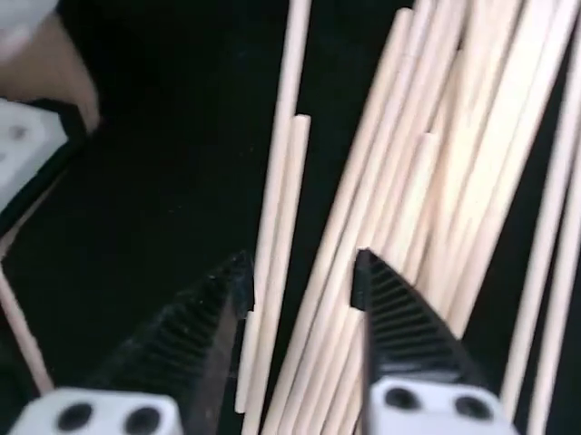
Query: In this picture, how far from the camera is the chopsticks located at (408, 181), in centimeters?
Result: The chopsticks located at (408, 181) is at a depth of 14.6 cm.
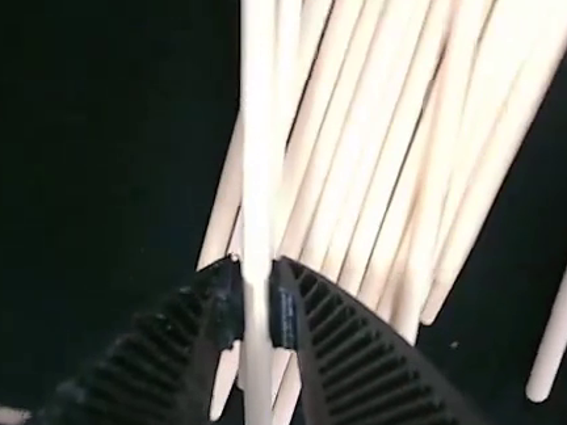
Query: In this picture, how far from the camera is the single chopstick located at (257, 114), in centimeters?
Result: The single chopstick located at (257, 114) is at a depth of 11.7 cm.
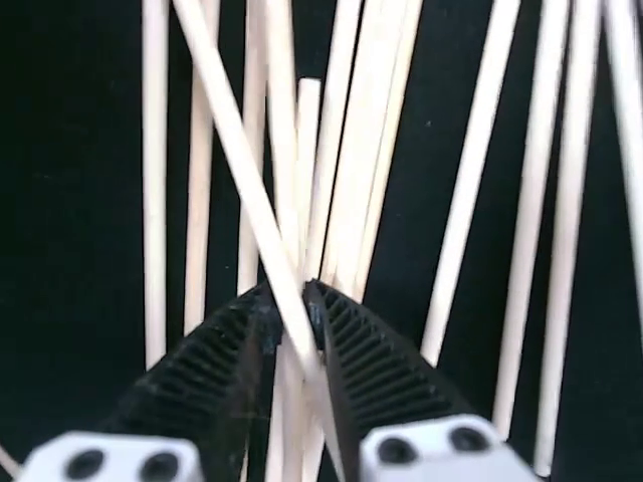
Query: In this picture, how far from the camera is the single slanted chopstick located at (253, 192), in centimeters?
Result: The single slanted chopstick located at (253, 192) is at a depth of 11.6 cm.
